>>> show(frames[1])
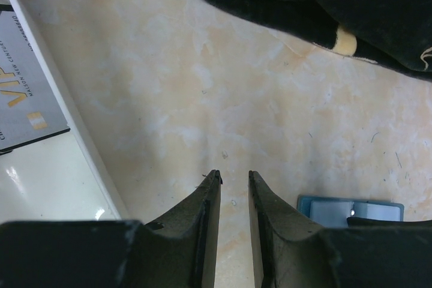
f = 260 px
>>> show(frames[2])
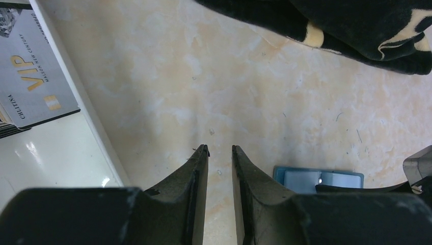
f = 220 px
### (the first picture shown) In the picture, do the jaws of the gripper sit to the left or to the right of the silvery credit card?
Right.

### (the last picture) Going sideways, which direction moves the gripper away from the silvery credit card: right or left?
Right.

